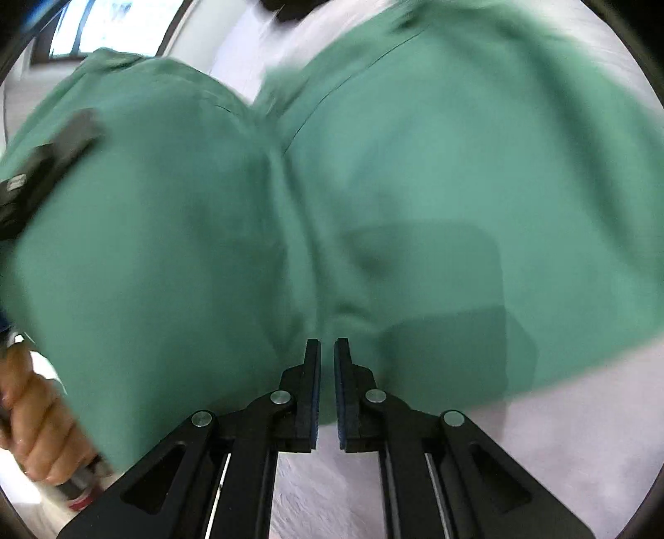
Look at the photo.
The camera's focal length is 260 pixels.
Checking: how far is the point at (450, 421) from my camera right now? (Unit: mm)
64 mm
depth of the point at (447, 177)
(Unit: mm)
102 mm
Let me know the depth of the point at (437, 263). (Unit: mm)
109 mm
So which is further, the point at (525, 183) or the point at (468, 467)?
the point at (525, 183)
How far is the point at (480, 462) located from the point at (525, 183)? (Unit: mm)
109 mm
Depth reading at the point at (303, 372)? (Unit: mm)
94 mm
